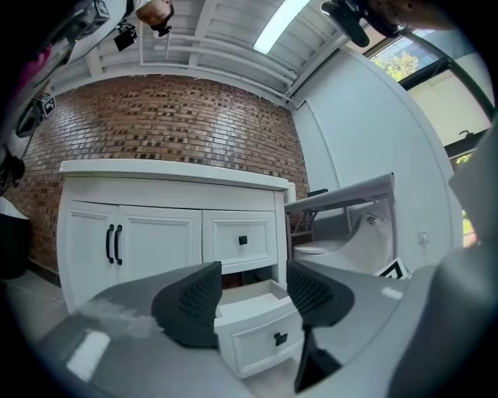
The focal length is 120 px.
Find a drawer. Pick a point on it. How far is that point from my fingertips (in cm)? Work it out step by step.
Where the fingertips would meet: at (258, 253), depth ≈ 11.0 cm
Drawer: at (241, 239), depth ≈ 39.0 cm
Forward = object depth − fingertip depth = 39.0 − 11.0 = 28.0 cm
Right of the fingertips ≈ -3.9 cm
Down from the fingertips ≈ 8.3 cm
Total distance = √(forward² + right² + down²) = √(28.0² + (-3.9)² + 8.3²) = 29.5 cm
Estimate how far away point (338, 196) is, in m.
0.495
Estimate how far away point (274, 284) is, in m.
0.404
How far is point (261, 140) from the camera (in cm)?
113.8
